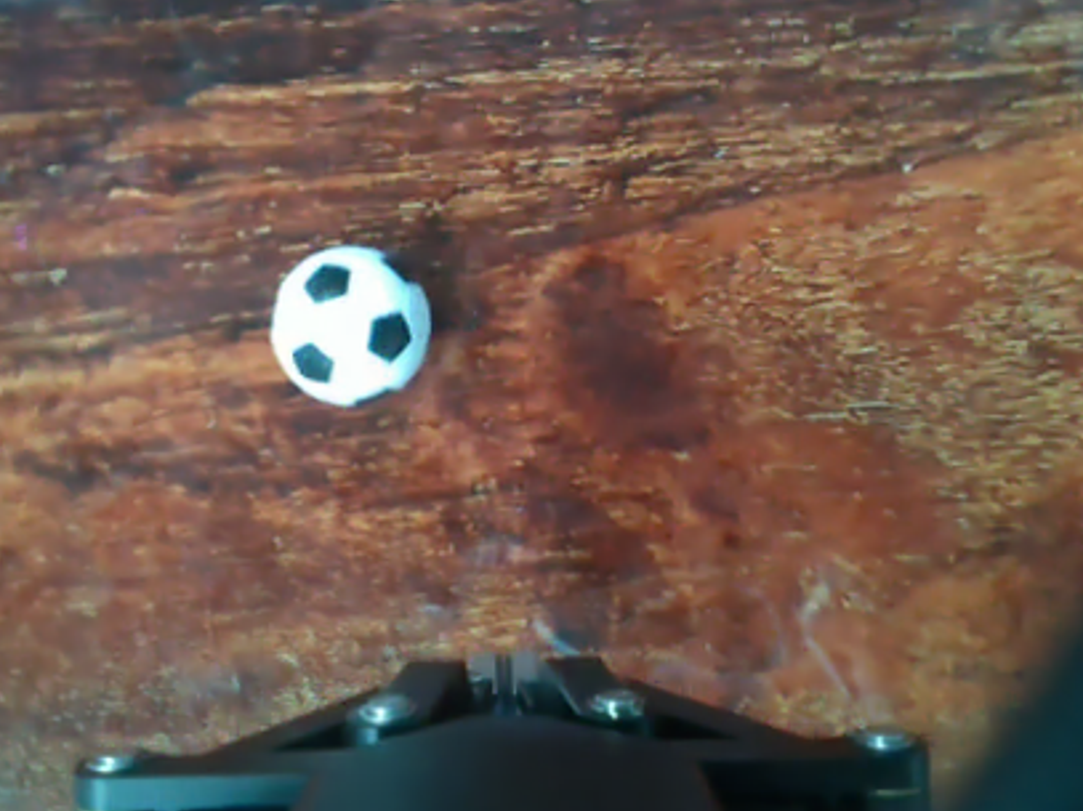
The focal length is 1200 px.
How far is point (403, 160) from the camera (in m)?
0.289
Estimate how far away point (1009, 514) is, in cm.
29.8
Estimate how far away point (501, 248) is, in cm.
29.1
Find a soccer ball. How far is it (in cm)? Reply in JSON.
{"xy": [352, 323], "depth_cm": 25.5}
